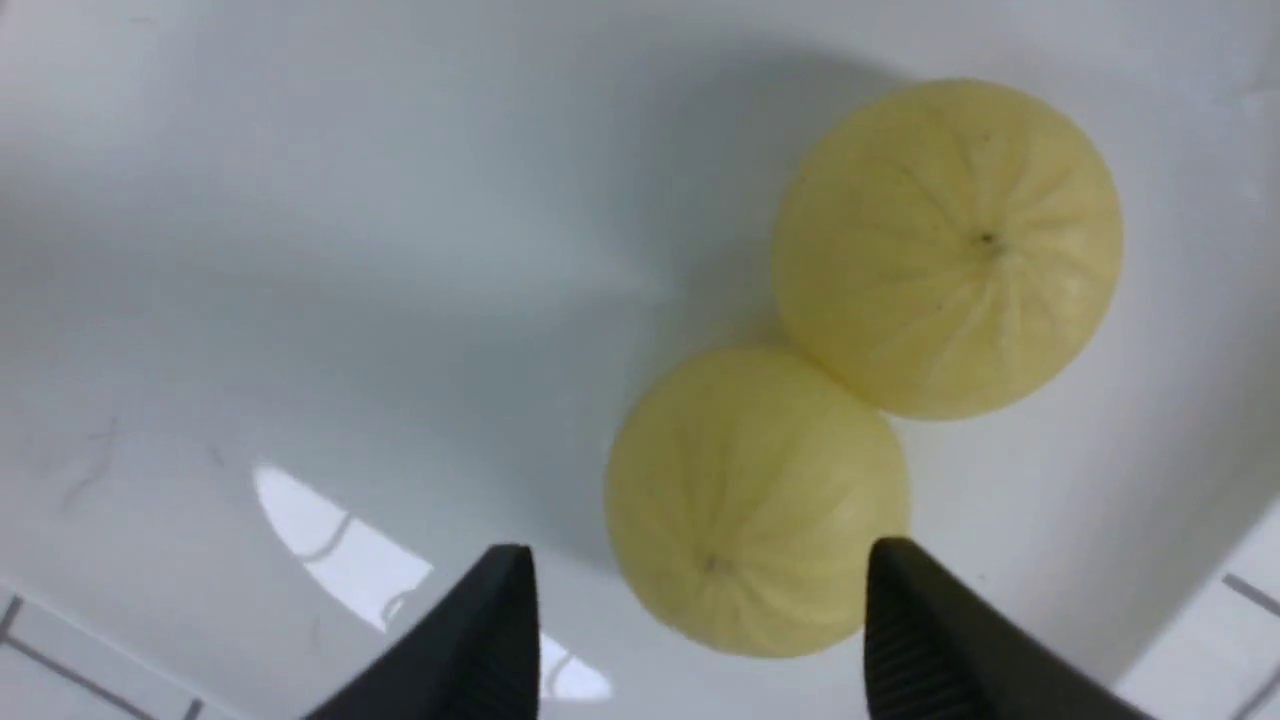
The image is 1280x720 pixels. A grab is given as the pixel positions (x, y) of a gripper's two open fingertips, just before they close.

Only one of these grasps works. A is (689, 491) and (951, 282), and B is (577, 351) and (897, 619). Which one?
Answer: B

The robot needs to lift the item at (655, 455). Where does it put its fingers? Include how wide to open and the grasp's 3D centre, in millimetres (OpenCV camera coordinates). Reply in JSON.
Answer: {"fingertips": [[693, 262], [986, 463]], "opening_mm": 64, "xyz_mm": [32, -2, 162]}

